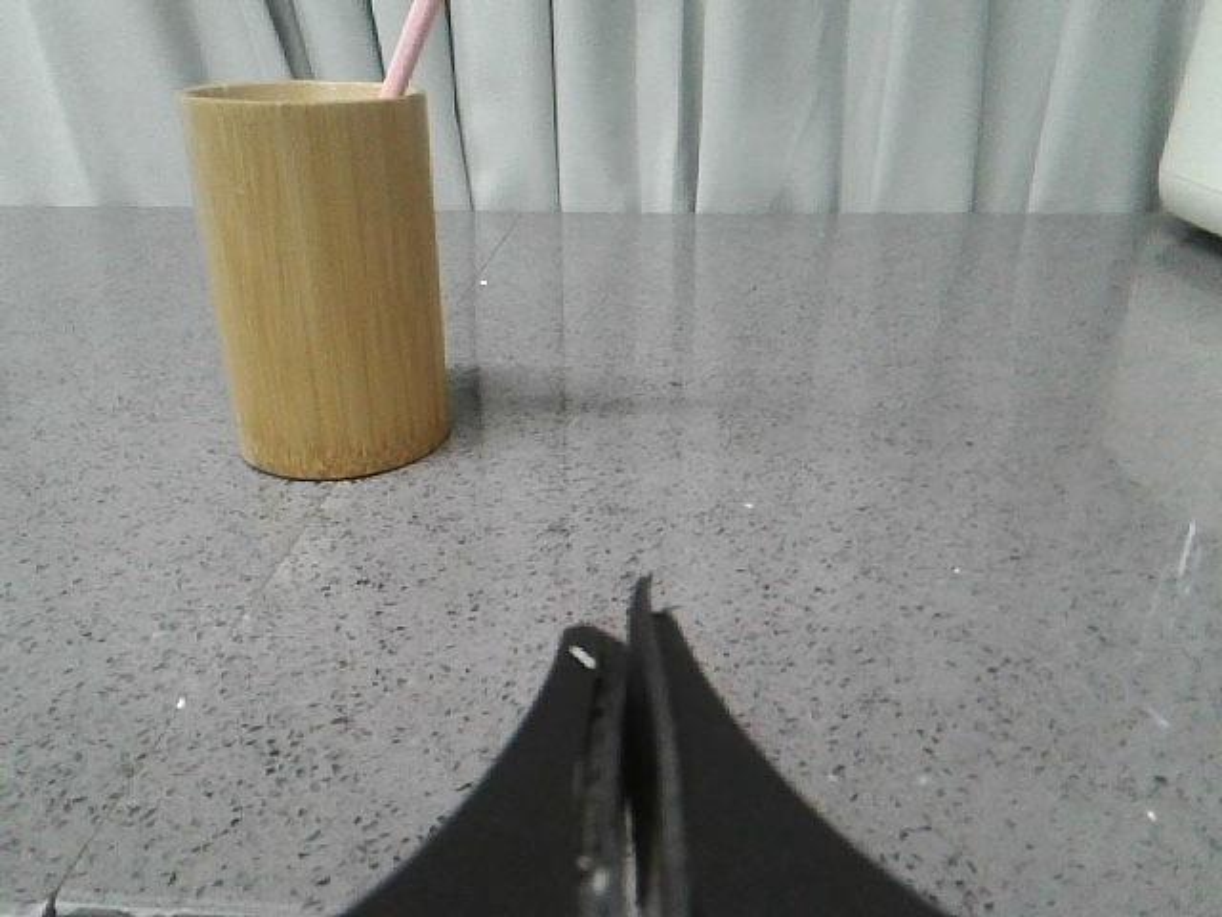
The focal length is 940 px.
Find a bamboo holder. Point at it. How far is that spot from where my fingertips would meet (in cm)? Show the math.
Where the fingertips would meet: at (629, 694), depth ~ 11.7 cm
Bamboo holder: at (312, 180), depth ~ 29.9 cm
Forward = object depth - fingertip depth = 29.9 - 11.7 = 18.2 cm
Right of the fingertips ~ -9.6 cm
Down from the fingertips ~ -11.3 cm
Total distance = sqrt(forward**2 + right**2 + down**2) = sqrt(18.2**2 + (-9.6)**2 + (-11.3)**2) = 23.5 cm
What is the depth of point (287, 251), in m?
0.307
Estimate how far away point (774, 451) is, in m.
0.363
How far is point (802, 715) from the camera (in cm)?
23.1
